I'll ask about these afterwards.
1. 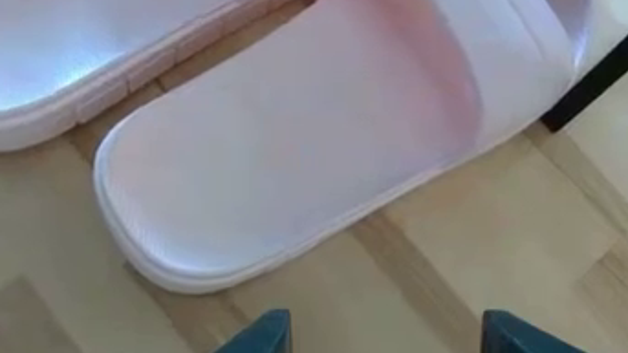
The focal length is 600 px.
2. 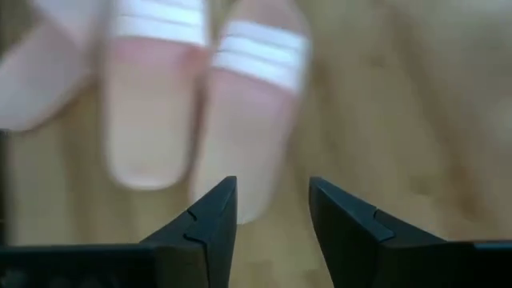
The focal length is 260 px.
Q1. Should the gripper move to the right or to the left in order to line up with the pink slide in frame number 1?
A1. right

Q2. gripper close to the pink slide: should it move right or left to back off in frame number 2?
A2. right

